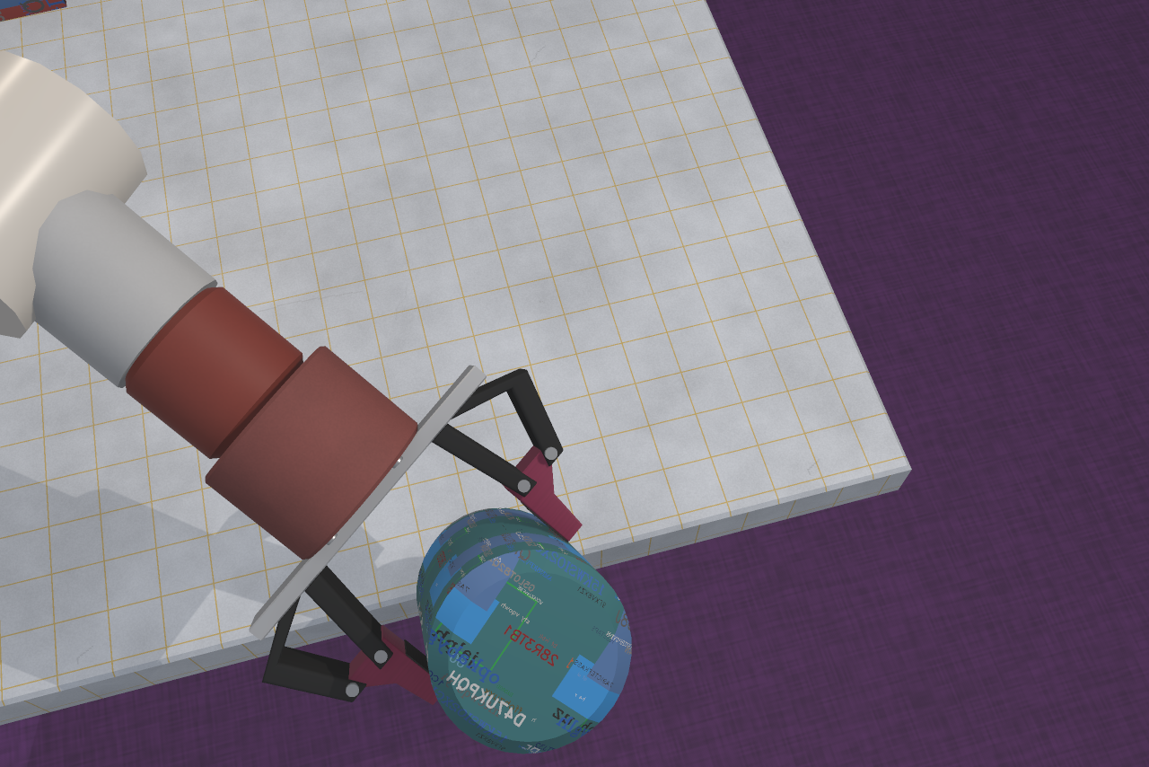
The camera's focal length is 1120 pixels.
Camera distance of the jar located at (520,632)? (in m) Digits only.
0.352

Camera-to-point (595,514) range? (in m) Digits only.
0.521

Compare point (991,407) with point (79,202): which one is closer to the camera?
point (79,202)

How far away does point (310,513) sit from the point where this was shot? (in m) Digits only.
0.368

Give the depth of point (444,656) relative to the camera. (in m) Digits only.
0.349

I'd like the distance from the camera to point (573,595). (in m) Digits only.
0.354

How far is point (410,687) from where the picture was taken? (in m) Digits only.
0.395

